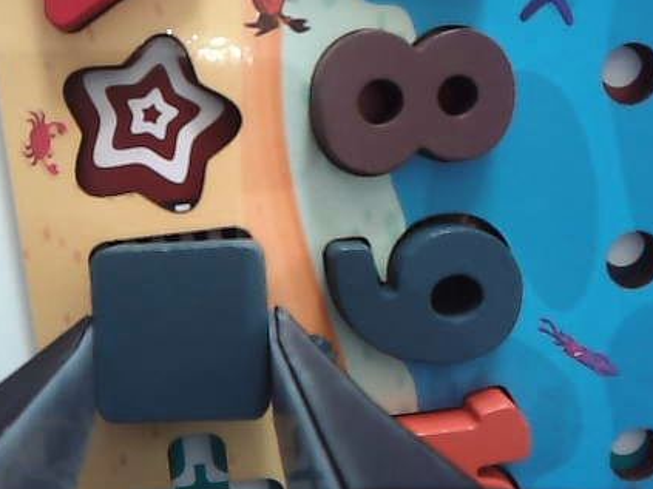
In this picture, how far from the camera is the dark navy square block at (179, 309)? 12.1 cm.
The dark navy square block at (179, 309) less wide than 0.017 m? No.
